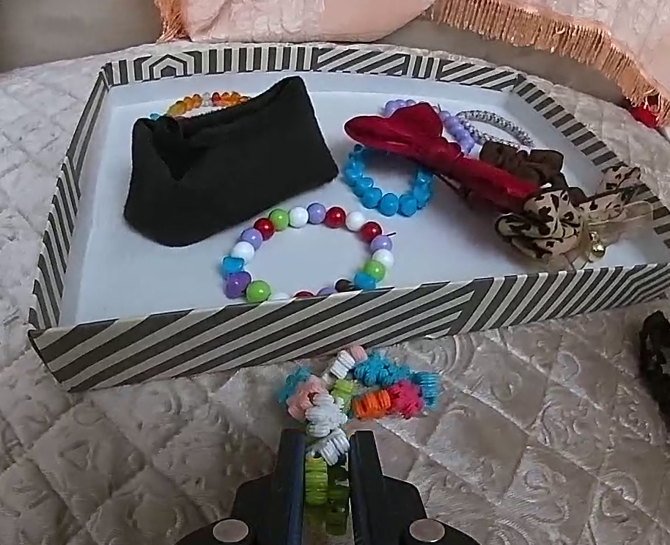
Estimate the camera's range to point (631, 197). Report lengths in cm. about 24.0 cm
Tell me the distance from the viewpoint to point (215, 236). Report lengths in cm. about 19.3 cm
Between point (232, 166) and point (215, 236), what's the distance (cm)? about 3.7 cm
